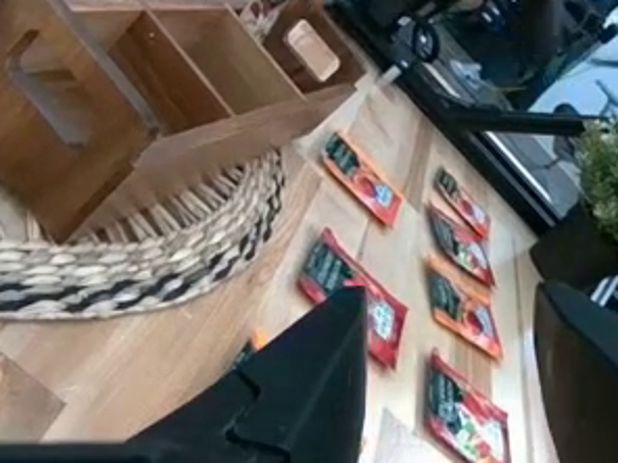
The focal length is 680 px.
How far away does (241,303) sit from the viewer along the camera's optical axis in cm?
32.7

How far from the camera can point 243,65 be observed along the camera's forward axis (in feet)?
1.26

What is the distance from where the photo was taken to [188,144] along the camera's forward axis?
0.911 ft

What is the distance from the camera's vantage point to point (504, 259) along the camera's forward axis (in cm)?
63.6

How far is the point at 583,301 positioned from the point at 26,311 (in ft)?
0.66

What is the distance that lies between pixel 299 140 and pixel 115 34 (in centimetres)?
18.7

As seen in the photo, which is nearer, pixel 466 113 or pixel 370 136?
pixel 370 136

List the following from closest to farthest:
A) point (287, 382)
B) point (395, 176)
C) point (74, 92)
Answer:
point (287, 382) → point (74, 92) → point (395, 176)

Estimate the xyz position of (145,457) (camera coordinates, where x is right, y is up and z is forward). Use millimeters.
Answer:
(-8, -12, 37)

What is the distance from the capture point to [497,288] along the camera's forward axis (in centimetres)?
57.5

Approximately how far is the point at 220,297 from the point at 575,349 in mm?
248

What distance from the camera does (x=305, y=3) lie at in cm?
41.3

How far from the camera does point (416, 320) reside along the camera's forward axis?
438 millimetres

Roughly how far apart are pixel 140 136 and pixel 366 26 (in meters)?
0.51

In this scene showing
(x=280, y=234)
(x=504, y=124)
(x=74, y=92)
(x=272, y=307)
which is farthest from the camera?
(x=504, y=124)

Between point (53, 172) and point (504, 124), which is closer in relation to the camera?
point (53, 172)

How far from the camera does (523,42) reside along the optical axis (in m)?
0.35

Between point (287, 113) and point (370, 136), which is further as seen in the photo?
point (370, 136)

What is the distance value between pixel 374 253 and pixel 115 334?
0.22 metres

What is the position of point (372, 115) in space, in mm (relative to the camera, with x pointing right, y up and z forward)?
(59, 106, 613)

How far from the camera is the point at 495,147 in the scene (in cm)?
77.1

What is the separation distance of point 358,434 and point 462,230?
0.51 meters

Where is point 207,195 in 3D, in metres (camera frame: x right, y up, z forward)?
(-0.050, 0.019, 0.352)
